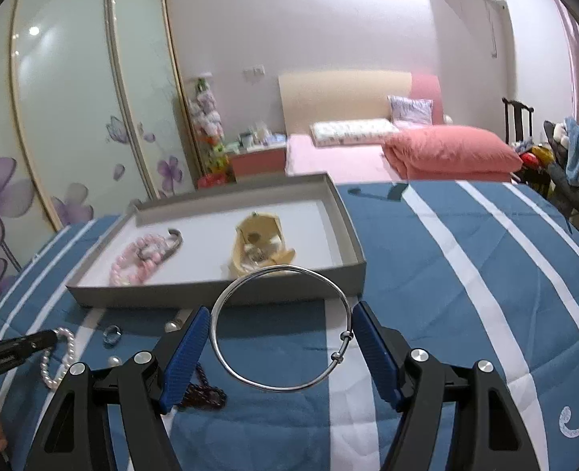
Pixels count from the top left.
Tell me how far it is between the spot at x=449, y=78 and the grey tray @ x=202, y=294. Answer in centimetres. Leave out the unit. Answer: 265.6
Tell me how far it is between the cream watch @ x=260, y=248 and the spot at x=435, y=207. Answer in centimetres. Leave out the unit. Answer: 23.9
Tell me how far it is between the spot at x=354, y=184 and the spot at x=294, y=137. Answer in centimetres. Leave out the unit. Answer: 175.8
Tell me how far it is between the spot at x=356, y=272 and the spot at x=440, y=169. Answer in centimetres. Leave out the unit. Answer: 102.2
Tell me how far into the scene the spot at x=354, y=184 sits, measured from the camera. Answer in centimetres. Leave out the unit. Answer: 38.1
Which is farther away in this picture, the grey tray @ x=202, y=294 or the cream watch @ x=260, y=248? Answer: cream watch
